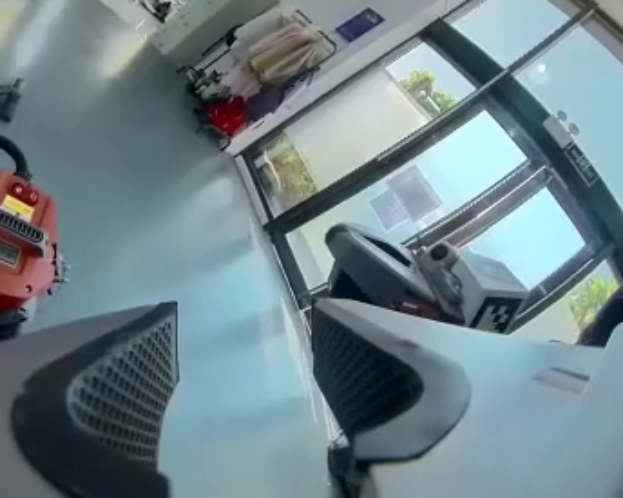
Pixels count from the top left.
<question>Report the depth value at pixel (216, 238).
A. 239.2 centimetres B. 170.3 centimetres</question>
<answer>B</answer>
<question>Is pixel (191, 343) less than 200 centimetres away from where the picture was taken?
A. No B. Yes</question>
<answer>B</answer>
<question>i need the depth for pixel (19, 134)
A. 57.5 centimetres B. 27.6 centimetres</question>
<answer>A</answer>
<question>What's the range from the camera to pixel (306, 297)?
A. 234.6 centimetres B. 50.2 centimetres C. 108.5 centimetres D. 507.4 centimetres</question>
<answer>A</answer>
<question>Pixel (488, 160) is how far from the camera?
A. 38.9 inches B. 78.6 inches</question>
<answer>B</answer>
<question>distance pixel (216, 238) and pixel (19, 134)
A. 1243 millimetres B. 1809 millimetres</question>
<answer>A</answer>
